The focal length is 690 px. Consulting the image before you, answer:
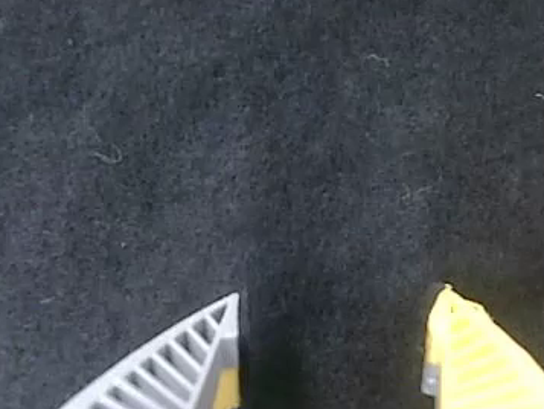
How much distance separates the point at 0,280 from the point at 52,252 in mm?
12

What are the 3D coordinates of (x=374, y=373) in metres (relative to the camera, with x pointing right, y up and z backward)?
(0.020, -0.033, -0.137)

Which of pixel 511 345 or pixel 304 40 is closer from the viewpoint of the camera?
pixel 511 345

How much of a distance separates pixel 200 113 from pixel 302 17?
2.9 cm

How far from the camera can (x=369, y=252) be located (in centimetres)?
14.0

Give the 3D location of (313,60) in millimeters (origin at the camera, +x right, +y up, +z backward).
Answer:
(9, 30, -144)

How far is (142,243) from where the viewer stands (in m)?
0.14

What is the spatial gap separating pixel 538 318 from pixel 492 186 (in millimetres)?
27

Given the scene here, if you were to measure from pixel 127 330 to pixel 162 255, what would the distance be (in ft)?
0.05

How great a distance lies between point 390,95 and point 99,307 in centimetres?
7.4

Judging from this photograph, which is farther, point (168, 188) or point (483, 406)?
point (168, 188)

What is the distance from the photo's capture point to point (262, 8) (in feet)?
0.48

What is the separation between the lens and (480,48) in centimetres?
14.3

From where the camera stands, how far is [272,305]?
13.9cm

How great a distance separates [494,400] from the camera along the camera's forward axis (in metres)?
0.10

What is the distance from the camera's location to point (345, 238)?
14.0cm

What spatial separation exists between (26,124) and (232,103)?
0.142ft

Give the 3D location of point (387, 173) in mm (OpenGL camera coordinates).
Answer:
(24, 6, -141)

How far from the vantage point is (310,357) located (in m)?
0.14

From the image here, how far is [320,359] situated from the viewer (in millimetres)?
138
